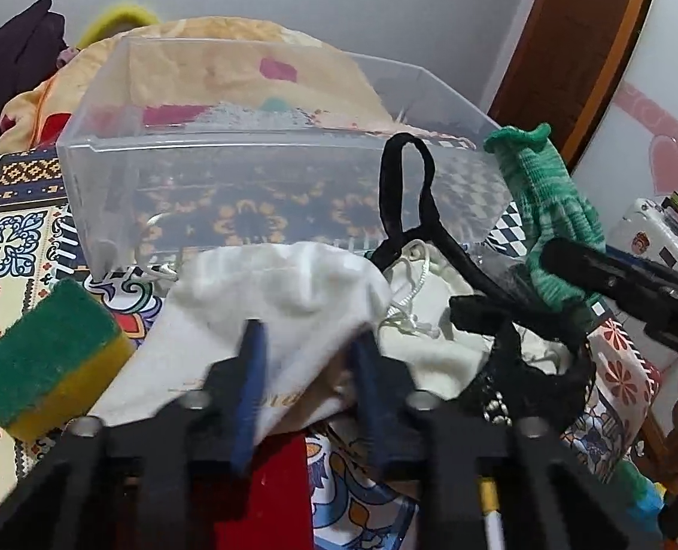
Q1. Depth to the green-and-yellow sponge at x=52, y=354, please. I need it in meters.
A1. 0.096

Q2. Depth to the white cloth bag at x=285, y=294, please. I need it in meters.
A2. 0.124

Q3. Depth to the point at x=496, y=170, please. I need it in meters.
A3. 0.191

Q4. Depth to the point at x=498, y=479, please. I need it in meters.
A4. 0.068

Q5. Depth to the point at x=223, y=308, please. I need it in meters.
A5. 0.123

Q6. Depth to the point at x=592, y=46, please. I need it in meters.
A6. 1.328

